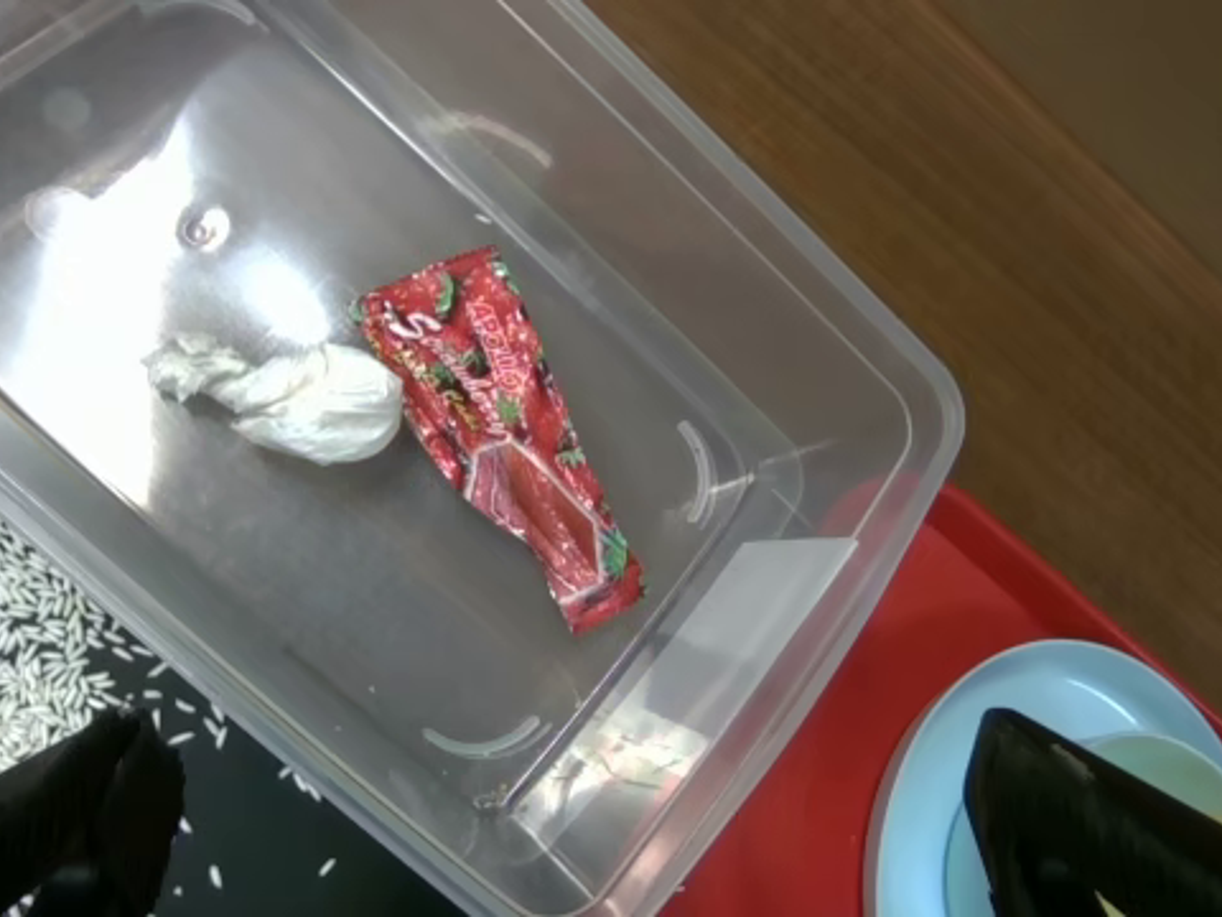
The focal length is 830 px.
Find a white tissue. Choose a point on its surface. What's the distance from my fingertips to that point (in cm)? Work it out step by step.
Where the fingertips would meet: pixel (567, 753), depth ≈ 9.5 cm
White tissue: pixel (314, 403), depth ≈ 24.5 cm
Forward = object depth - fingertip depth = 24.5 - 9.5 = 15.0 cm
Right of the fingertips ≈ -7.6 cm
Down from the fingertips ≈ -5.1 cm
Straight-line distance = sqrt(forward^2 + right^2 + down^2) = sqrt(15.0^2 + (-7.6)^2 + (-5.1)^2) = 17.6 cm
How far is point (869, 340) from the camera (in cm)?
23.2
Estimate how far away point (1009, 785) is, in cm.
8.6
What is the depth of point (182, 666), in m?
0.16
